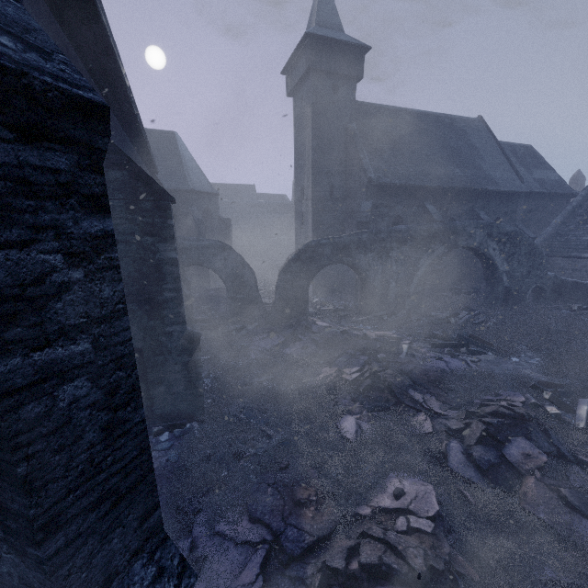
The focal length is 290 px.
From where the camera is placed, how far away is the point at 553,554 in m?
3.72

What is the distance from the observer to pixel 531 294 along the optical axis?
1773 centimetres

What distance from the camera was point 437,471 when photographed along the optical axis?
17.1 feet

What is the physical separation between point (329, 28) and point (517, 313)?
1980cm

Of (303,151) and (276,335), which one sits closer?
(276,335)

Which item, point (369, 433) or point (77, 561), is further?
point (369, 433)

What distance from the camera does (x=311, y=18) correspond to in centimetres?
1847

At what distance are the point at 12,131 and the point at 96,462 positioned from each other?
1574 millimetres

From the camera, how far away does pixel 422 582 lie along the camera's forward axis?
10.3ft

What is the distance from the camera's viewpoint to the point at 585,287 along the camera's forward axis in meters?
15.9

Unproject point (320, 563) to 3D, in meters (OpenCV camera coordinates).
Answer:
(0.30, 3.13, 3.41)

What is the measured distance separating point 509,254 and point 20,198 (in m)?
19.3

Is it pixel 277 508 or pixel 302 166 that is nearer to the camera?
pixel 277 508

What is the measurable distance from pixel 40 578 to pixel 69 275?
143 cm

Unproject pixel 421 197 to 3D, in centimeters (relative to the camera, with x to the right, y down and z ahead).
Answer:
(805, -607, 1859)

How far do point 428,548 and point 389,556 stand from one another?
0.57 meters

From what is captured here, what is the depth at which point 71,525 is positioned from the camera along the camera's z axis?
1429mm

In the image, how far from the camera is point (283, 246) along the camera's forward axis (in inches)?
1558

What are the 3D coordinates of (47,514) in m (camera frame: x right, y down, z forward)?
(-1.12, 1.00, 1.33)

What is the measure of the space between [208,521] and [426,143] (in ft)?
77.6

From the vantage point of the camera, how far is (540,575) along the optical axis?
11.5ft

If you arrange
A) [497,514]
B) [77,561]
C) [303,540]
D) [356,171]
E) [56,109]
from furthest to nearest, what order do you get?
1. [356,171]
2. [497,514]
3. [303,540]
4. [77,561]
5. [56,109]

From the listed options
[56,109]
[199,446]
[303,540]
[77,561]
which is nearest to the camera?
[56,109]
